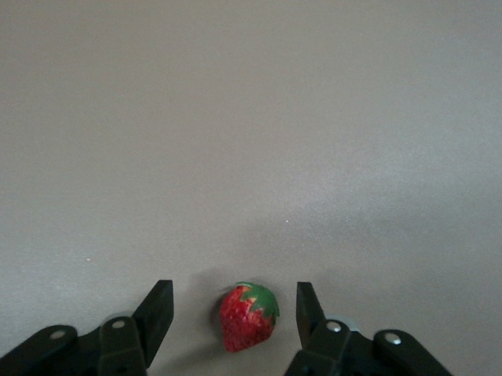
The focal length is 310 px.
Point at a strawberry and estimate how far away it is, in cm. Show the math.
Pixel: (249, 309)
Edge pixels: (243, 282), (254, 344)
Span in the image = √((254 − 243)² + (344 − 282)²) = 63 px
Physical span ≈ 3.2 cm
Distance = focal length × physical span ÷ span in the image = 310 × 3.2 ÷ 63 = 15.7 cm
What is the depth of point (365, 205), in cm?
19.9
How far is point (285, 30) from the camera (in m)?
0.225
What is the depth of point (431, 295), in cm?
18.9
